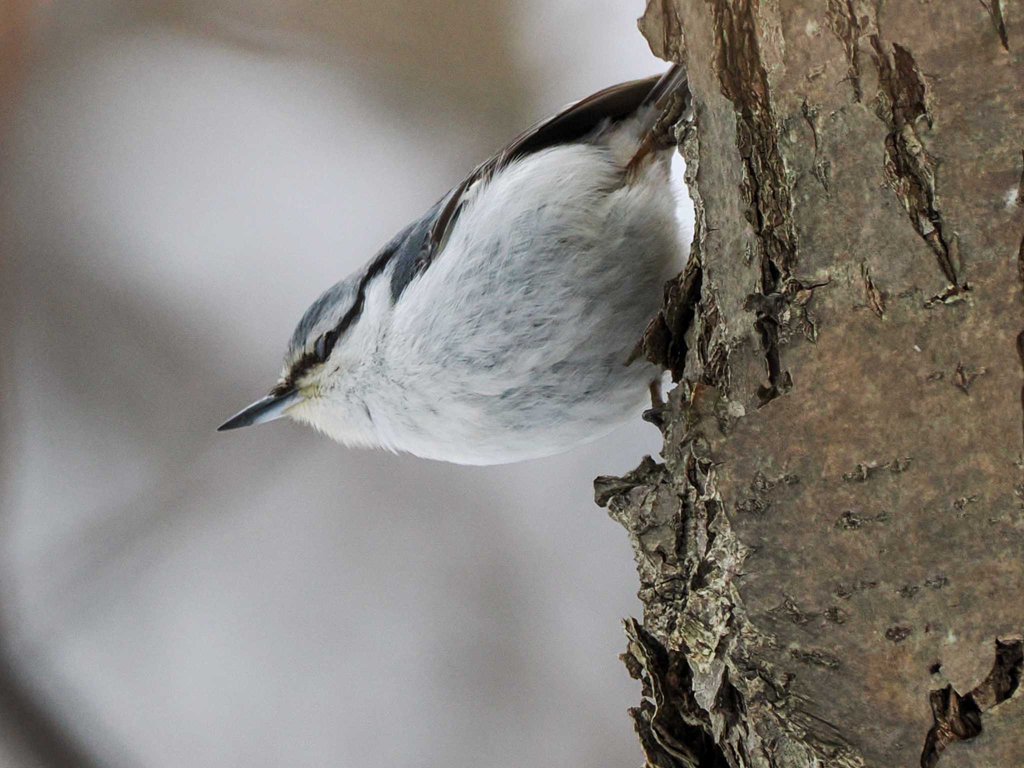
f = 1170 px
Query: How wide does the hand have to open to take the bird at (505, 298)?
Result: approx. 2.4 inches
